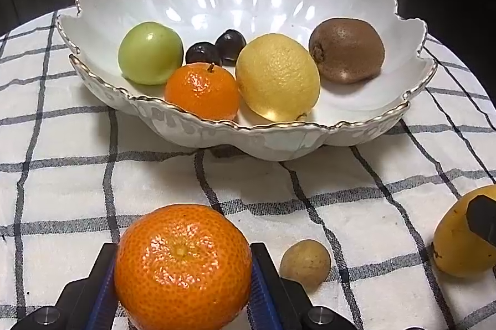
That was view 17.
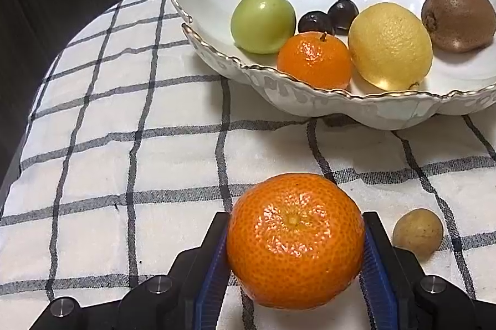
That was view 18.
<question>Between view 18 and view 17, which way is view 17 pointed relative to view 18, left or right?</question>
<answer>Right</answer>
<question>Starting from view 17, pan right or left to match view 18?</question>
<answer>Left</answer>
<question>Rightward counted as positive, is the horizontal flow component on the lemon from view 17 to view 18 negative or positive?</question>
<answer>Positive</answer>
